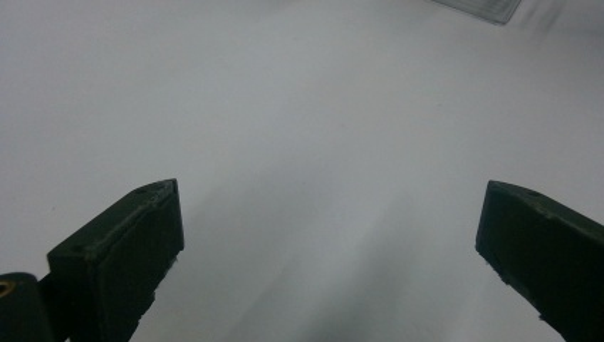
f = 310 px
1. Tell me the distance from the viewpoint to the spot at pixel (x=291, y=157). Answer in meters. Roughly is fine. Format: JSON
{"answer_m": 0.19}
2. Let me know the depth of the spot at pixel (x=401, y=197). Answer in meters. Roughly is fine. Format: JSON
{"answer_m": 0.17}
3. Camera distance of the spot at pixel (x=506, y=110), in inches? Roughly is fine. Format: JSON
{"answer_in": 9}
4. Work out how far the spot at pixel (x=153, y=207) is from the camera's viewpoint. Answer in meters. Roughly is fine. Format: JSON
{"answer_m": 0.07}
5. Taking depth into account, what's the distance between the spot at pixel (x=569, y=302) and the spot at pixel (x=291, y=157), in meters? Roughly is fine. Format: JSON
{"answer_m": 0.14}
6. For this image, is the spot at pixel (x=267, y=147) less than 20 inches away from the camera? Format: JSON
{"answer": true}
